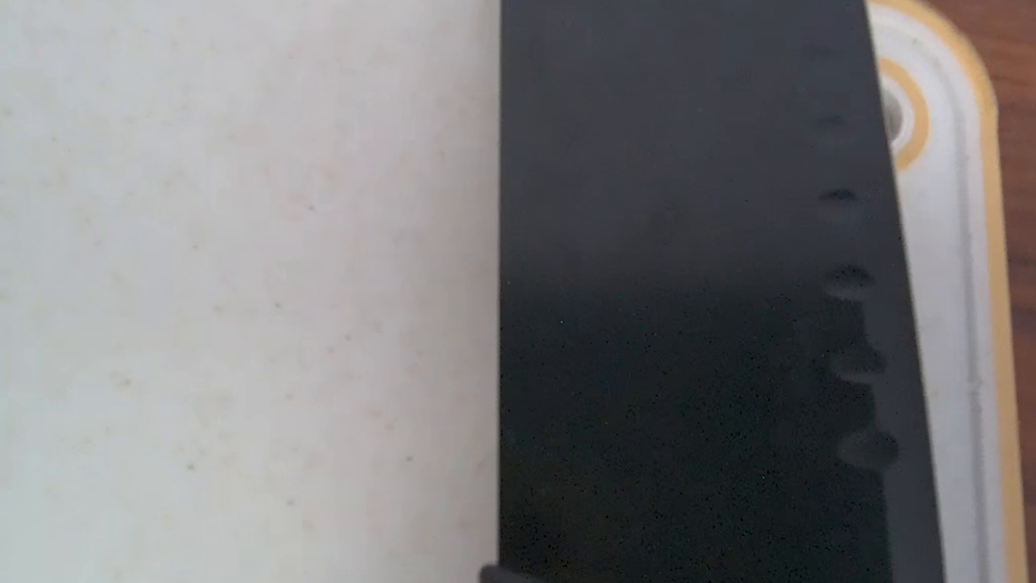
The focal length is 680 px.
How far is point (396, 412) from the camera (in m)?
0.118
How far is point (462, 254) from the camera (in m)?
0.125
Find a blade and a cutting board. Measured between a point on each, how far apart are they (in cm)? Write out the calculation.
Blade: at (719, 492), depth ≈ 9.9 cm
Cutting board: at (27, 165), depth ≈ 11.8 cm
Gap across the image ≈ 12.6 cm
Depth gap = 11.8 − 9.9 = 1.9 cm
Straight-line distance = √(gap across the image² + depth gap²) = √(12.6² + 1.9²) = 12.7 cm
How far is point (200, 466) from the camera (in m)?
0.112
